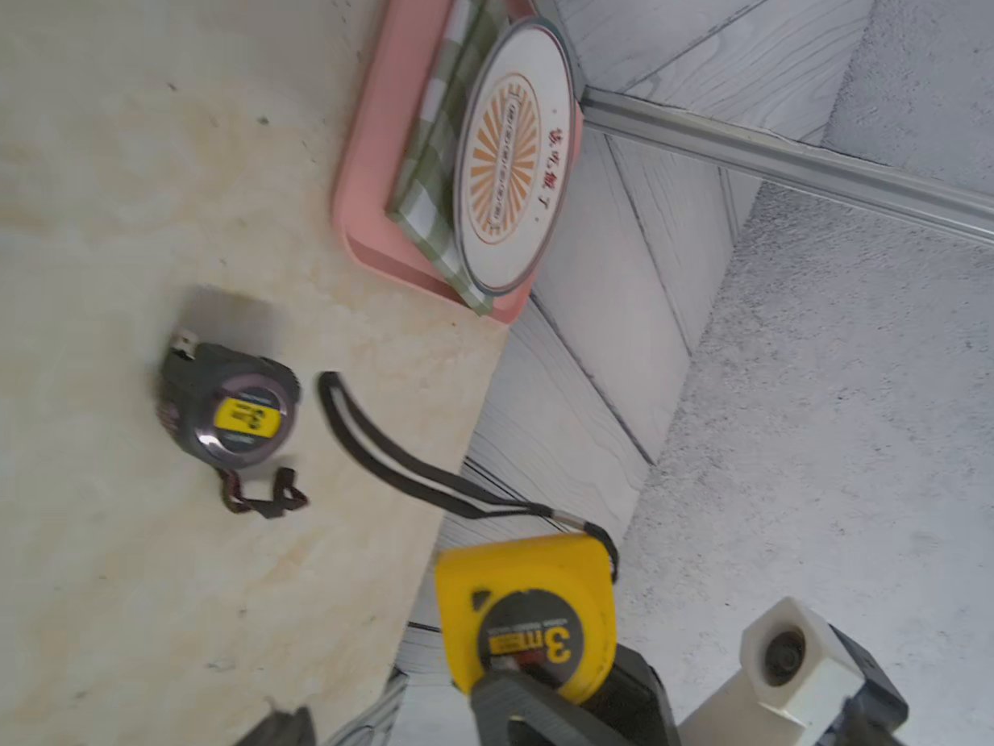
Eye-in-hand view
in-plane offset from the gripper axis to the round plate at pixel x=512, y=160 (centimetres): left by 3.1, up by 6.6
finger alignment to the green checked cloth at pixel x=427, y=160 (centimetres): left by 8.1, up by 7.1
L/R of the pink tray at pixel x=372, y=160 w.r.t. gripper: left
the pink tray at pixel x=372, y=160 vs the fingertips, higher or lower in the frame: higher
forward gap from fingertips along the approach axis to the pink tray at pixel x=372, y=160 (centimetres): 30.2
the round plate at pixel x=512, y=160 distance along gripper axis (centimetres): 43.7
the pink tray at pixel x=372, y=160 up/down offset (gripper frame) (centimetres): up by 7.2
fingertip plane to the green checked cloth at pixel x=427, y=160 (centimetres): 33.3
